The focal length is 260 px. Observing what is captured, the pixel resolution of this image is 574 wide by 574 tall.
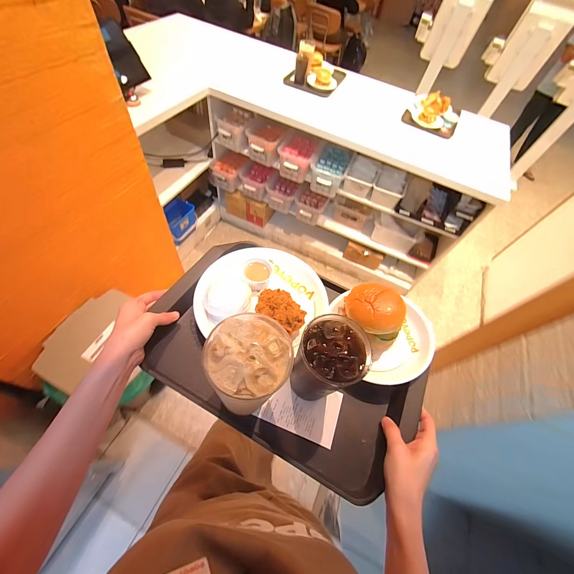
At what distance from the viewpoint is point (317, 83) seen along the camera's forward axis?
57.66 inches

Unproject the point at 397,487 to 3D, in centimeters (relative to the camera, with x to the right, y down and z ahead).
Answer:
(12.9, 23.5, 31.0)

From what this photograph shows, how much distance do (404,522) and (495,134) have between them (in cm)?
176.7

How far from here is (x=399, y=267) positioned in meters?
1.893

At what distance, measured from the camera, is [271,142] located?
1459 mm

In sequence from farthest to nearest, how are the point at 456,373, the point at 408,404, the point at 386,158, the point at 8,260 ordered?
the point at 386,158
the point at 8,260
the point at 456,373
the point at 408,404

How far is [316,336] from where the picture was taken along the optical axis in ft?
1.000

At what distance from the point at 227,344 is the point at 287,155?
1.391 meters

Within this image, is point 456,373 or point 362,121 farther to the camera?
point 362,121

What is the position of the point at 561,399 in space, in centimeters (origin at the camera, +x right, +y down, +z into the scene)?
(36.8, 15.1, 35.4)

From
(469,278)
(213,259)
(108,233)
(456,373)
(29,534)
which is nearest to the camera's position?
(29,534)

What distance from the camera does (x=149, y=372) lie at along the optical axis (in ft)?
1.232

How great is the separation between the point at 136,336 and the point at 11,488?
17.6cm

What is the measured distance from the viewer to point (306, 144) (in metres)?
1.568

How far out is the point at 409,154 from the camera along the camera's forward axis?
145.4cm

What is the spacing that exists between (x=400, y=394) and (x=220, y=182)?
5.707ft

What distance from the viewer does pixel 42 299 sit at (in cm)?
94.0

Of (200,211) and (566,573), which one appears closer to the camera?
(566,573)

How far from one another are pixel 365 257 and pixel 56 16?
1.670 m

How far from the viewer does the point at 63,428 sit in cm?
28.9

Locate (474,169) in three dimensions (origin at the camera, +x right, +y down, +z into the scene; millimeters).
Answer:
(915, -575, 1293)

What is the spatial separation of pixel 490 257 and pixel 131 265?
2.679 meters

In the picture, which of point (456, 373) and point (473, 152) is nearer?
point (456, 373)
